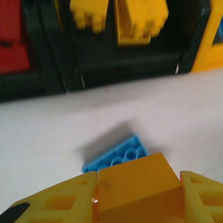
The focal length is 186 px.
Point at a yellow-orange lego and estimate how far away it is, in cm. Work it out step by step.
Position in the image: (135, 179)
Opposite edges: (98, 190), (183, 190)
Span in pixels = 183 - 98 = 85 px
Actual span: about 3.6 cm
Depth = focal length * actual span / span in pixels = 186 * 3.6 / 85 = 7.9 cm
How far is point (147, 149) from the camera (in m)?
0.213
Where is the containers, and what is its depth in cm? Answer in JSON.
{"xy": [126, 66], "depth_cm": 16.3}
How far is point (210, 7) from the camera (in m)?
0.137
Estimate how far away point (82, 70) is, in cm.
15.4
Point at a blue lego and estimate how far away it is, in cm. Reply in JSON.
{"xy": [116, 158], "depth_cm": 18.4}
